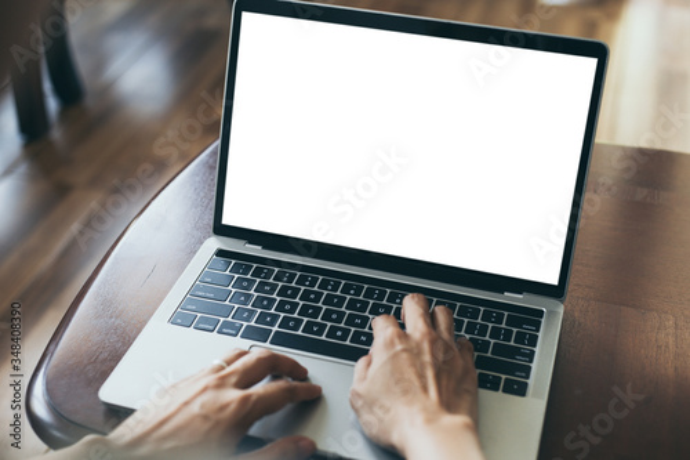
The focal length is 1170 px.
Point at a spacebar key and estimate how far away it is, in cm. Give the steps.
Pixel: (318, 346)
Edges: (271, 337), (367, 352)
Apparent span = √((367 - 271)² + (352 - 337)²) = 97 px
True span ≈ 7.3 cm
Distance from the camera = focal length × true span / apparent span = 1170 × 7.3 / 97 = 88.1 cm
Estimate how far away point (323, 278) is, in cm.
93.4
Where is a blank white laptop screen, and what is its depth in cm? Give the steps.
Pixel: (407, 142)
Edges: (233, 115), (576, 173)
Apparent span = √((576 - 233)² + (173 - 115)²) = 348 px
True span ≈ 27.5 cm
Distance from the camera = focal length × true span / apparent span = 1170 × 27.5 / 348 = 92.5 cm
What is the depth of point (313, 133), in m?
0.946
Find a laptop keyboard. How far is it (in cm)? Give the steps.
Pixel: (349, 314)
Edges: (189, 292), (537, 341)
Apparent span = √((537 - 189)² + (341 - 292)²) = 351 px
True span ≈ 27.2 cm
Distance from the camera = focal length × true span / apparent span = 1170 × 27.2 / 351 = 90.7 cm
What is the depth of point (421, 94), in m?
0.918
